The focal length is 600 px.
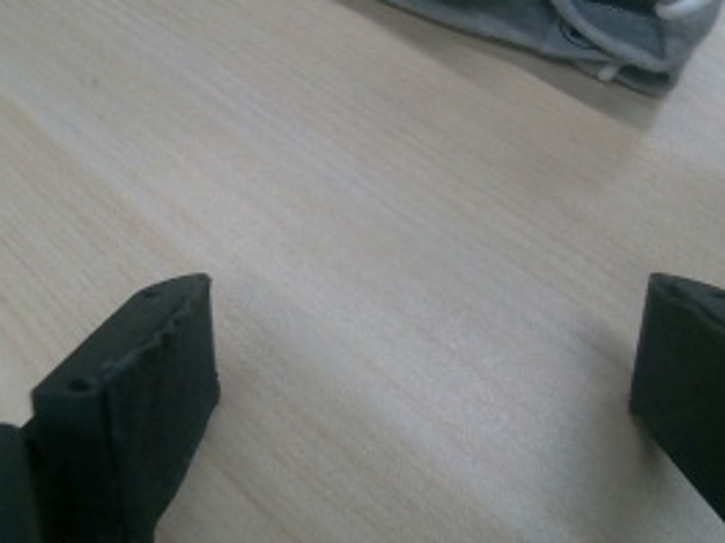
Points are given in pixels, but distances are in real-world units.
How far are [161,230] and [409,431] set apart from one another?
0.063 m

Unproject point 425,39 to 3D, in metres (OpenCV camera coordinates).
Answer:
(0.015, -0.054, 0.140)

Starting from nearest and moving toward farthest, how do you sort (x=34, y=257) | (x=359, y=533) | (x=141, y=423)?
(x=141, y=423) < (x=359, y=533) < (x=34, y=257)

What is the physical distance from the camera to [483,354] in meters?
0.108

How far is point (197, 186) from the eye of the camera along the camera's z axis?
0.125 m

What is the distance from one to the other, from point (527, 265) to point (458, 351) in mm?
22

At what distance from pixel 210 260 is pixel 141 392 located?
0.176 ft

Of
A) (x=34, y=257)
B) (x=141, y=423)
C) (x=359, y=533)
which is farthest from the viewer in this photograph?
(x=34, y=257)

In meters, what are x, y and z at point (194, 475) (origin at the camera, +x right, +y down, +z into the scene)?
(-0.028, 0.034, 0.101)

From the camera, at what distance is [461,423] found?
103 mm

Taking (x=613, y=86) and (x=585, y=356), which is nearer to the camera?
(x=585, y=356)

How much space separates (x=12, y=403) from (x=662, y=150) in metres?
0.136

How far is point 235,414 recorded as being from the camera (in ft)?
0.345

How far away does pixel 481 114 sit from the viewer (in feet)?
0.430

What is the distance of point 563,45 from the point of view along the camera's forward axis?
0.129 meters

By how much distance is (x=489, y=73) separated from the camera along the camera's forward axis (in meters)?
0.135

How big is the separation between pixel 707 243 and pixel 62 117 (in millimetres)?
139

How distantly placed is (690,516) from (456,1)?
0.373 ft

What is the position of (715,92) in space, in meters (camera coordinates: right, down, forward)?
(0.079, -0.040, 0.132)

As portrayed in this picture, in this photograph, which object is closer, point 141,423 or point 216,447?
point 141,423

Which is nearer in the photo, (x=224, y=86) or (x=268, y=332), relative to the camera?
(x=268, y=332)

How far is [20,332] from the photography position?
0.112 m

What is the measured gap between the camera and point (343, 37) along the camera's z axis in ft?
0.465
